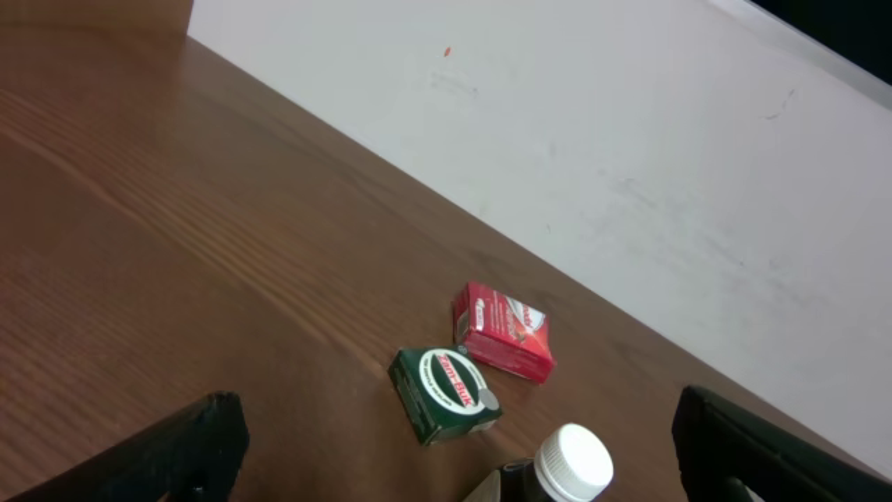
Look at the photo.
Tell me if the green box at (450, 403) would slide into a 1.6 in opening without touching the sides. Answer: No.
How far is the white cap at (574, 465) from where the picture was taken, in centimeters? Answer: 19.2
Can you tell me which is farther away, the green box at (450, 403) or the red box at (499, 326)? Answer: red box
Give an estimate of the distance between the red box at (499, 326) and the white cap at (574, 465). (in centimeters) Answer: 19.4
